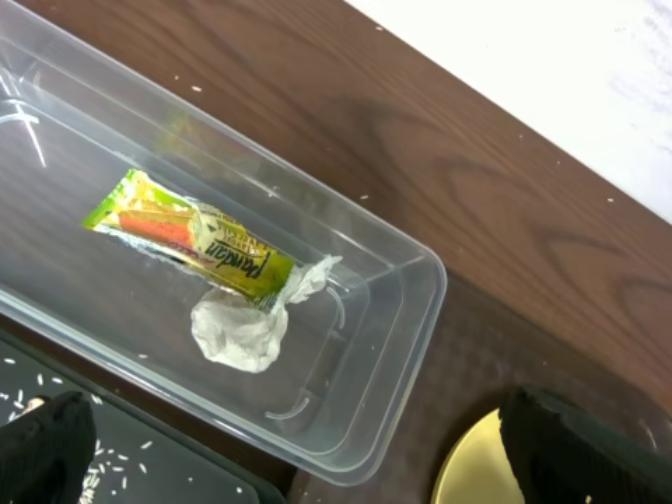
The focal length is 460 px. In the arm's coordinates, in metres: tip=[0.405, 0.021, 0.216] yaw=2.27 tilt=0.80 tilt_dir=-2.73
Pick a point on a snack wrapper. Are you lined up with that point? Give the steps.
Snack wrapper: at (168, 224)
Where the gripper would land if it went straight down: (198, 400)
Offset right in the picture ≈ -0.028 m
Offset up in the picture ≈ 0.110 m
Picture right, in the arm's axes = (cos(yaw), sin(yaw)) = (cos(2.27), sin(2.27)) = (-0.644, 0.765)
Picture up, in the arm's axes = (-sin(yaw), cos(yaw)) = (-0.765, -0.644)
Move = offset right × picture right + offset up × picture up = -0.028 × (-0.644, 0.765) + 0.110 × (-0.765, -0.644) = (-0.066, -0.092) m
New position = tip + move = (0.405, 0.021) + (-0.066, -0.092) = (0.339, -0.071) m
Length of the move = √((-0.066)² + (-0.092)²) = 0.113 m
Lined up (within 0.02 m)? 0.113 ≥ 0.02, so no
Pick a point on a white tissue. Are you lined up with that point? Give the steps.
White tissue: at (240, 333)
Where the gripper would land if it went straight down: (198, 400)
Offset right in the picture ≈ 0.022 m
Offset up in the picture ≈ 0.040 m
Picture right, in the arm's axes = (cos(yaw), sin(yaw)) = (cos(2.27), sin(2.27)) = (-0.644, 0.765)
Picture up, in the arm's axes = (-sin(yaw), cos(yaw)) = (-0.765, -0.644)
Move = offset right × picture right + offset up × picture up = 0.022 × (-0.644, 0.765) + 0.040 × (-0.765, -0.644) = (-0.045, -0.009) m
New position = tip + move = (0.405, 0.021) + (-0.045, -0.009) = (0.360, 0.012) m
Length of the move = √((-0.045)² + (-0.009)²) = 0.046 m
Lined up (within 0.02 m)? 0.046 ≥ 0.02, so no
